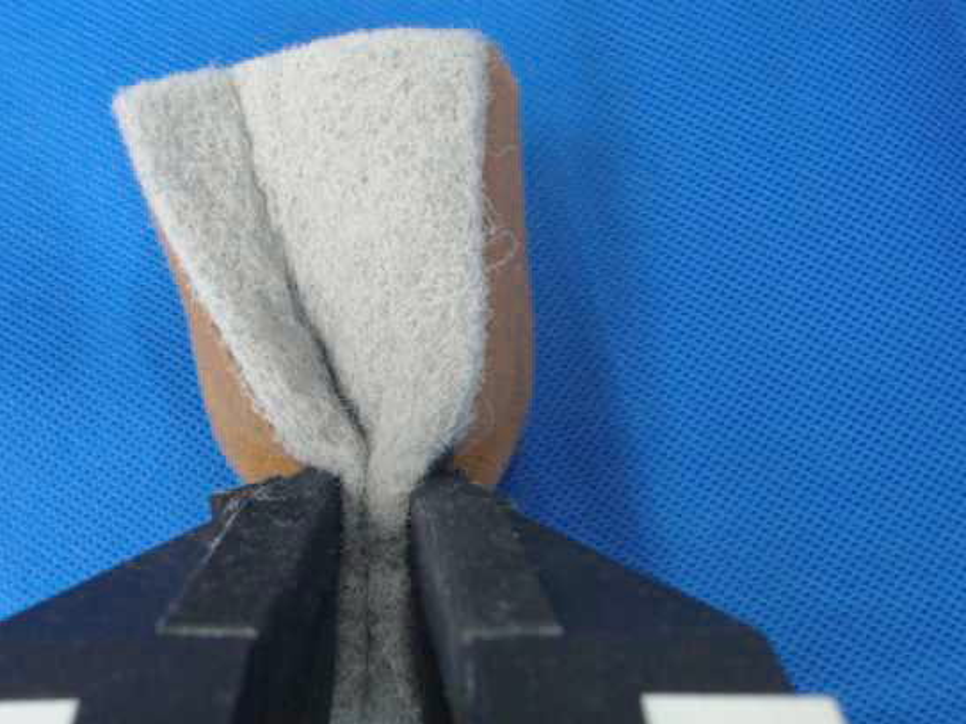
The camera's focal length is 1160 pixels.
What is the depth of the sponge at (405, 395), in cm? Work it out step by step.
True size ≈ 4.5 cm
Edges: (225, 451), (531, 357)
Apparent size = √((531 - 225)² + (451 - 357)²) = 320 px
Depth = focal length × true size / apparent size = 1160 × 4.5 / 320 = 16.3 cm
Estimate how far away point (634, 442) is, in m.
0.18
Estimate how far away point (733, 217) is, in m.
0.18
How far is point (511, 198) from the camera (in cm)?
15.8
